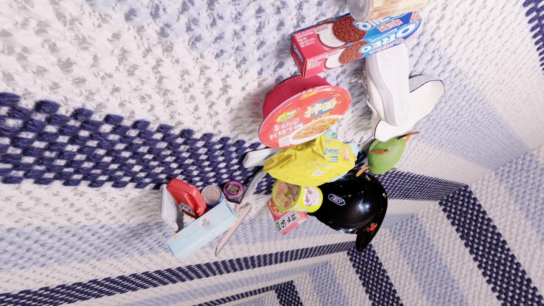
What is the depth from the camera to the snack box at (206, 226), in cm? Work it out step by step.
Opposite edges: (171, 252), (233, 209)
Actual size across the view ≈ 18.6 cm
Apparent size = sqrt((233 - 171)^2 + (252 - 209)^2) = 75 px
Focal length ≈ 390 px
Depth = focal length * actual size / apparent size = 390 * 18.6 / 75 = 96.7 cm
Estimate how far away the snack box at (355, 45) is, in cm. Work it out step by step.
Opposite edges: (292, 57), (417, 12)
Actual size across the view ≈ 21.7 cm
Apparent size = sqrt((417 - 292)^2 + (57 - 12)^2) = 133 px
Depth = focal length * actual size / apparent size = 390 * 21.7 / 133 = 63.6 cm
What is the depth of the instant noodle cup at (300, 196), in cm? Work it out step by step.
Opposite edges: (271, 193), (322, 202)
Actual size across the view ≈ 14.8 cm
Apparent size = sqrt((322 - 271)^2 + (202 - 193)^2) = 52 px
Depth = focal length * actual size / apparent size = 390 * 14.8 / 52 = 111.0 cm
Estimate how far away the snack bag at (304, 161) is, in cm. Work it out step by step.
Opposite edges: (272, 177), (351, 147)
Actual size across the view ≈ 21.1 cm
Apparent size = sqrt((351 - 272)^2 + (177 - 147)^2) = 85 px
Depth = focal length * actual size / apparent size = 390 * 21.1 / 85 = 96.8 cm
